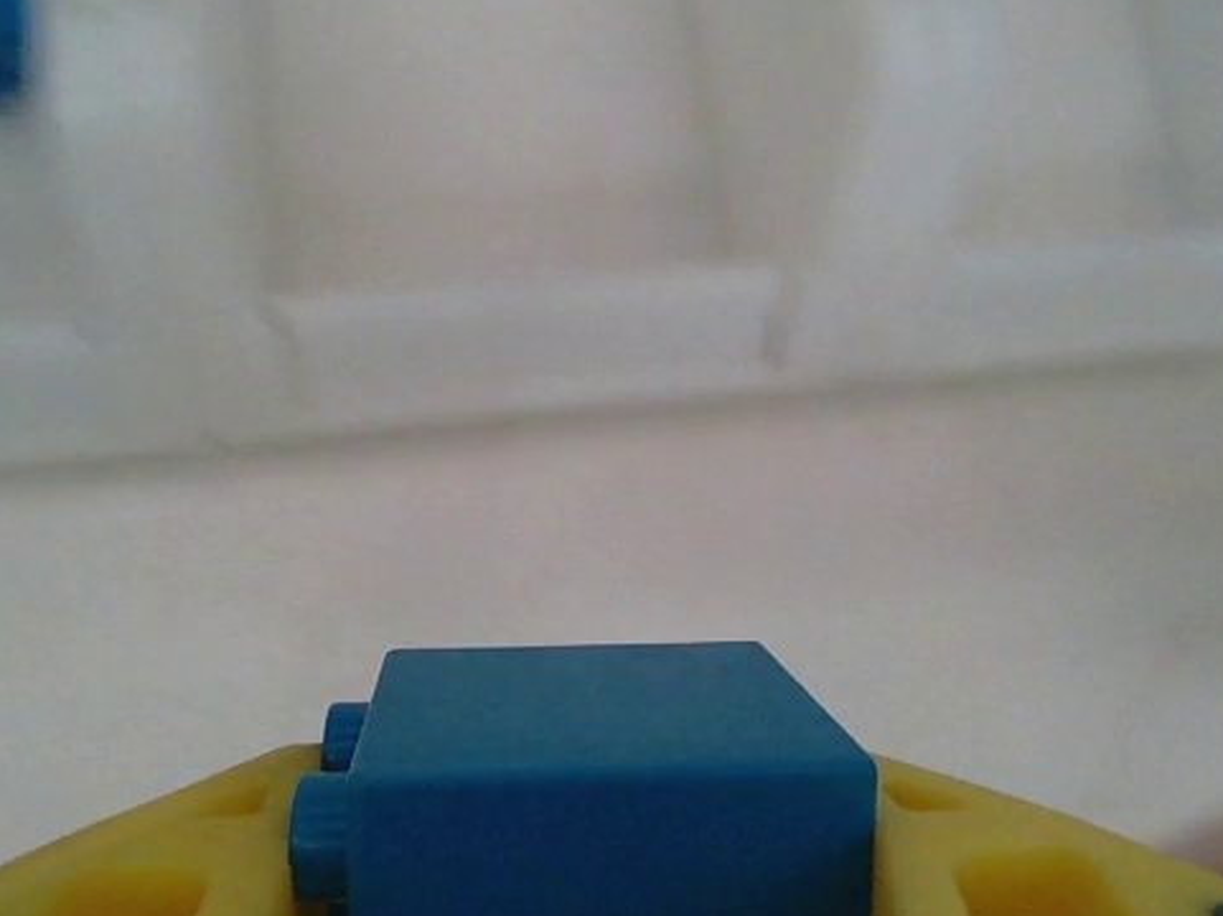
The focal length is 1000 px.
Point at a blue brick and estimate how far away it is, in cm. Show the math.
Position in the image: (591, 846)
Endpoints: (324, 844), (873, 844)
Apparent size = 873 - 324 = 549 px
True size ~ 4.1 cm
Distance = focal length * true size / apparent size = 1000 * 4.1 / 549 = 7.5 cm
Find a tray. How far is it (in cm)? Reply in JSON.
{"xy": [514, 324], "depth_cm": 17.6}
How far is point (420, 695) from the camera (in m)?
0.086
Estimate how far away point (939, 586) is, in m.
0.228
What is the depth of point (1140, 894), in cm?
6.7
